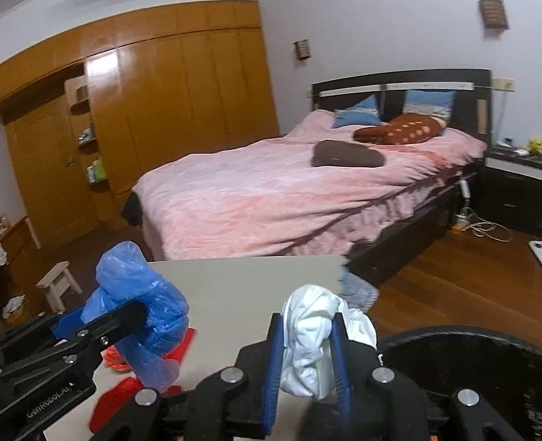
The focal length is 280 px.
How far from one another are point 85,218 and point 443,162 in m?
3.756

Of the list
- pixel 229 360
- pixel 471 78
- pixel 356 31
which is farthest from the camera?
pixel 356 31

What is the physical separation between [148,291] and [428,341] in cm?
31.1

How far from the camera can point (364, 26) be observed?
6.712ft

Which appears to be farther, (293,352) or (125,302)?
(125,302)

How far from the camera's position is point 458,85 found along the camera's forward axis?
5.029 ft

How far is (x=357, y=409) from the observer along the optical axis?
62 mm

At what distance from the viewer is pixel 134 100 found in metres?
2.704

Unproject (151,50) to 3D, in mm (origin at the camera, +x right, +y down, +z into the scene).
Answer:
(-1434, -1984, 2613)

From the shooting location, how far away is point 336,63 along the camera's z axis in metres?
2.517

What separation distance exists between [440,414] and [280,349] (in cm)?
6.1

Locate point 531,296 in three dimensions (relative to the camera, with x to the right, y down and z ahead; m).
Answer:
(1.107, 0.290, 0.784)

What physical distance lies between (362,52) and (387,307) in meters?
2.299

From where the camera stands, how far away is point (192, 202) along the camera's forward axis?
903 millimetres

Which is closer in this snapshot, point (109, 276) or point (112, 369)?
point (109, 276)

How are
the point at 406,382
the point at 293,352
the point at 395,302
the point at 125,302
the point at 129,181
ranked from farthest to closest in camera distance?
the point at 129,181 → the point at 395,302 → the point at 125,302 → the point at 293,352 → the point at 406,382

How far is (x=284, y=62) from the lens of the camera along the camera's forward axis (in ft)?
10.353

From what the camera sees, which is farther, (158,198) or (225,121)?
(225,121)

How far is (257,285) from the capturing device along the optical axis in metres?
0.494

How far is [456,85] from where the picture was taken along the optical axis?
5.090ft

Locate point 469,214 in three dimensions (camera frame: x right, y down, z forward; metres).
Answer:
(1.230, -0.073, 1.449)

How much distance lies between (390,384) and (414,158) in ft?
4.296

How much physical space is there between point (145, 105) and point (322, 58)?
199.2 centimetres
